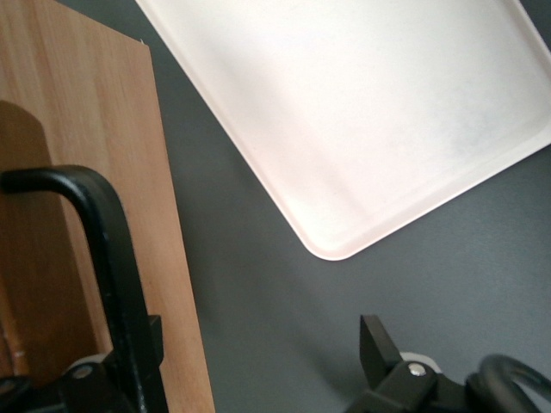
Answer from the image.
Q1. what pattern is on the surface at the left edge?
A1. Wood grain

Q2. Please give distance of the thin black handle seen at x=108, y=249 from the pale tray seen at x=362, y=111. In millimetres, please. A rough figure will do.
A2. around 276 mm

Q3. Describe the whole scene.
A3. A pale tray with rounded corners lies on a dark grey surface at the upper right. On the left is a wood-grain panel with a curved black bar in front of it. Black gripper parts with screws show along the bottom edge.

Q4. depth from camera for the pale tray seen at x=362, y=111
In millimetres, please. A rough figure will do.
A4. around 317 mm

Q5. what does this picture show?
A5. A wrist-camera view of a pale tray on a dark grey surface, with a wooden panel and a black bar at left and black gripper parts at the bottom.

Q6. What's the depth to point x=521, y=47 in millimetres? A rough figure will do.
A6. around 280 mm

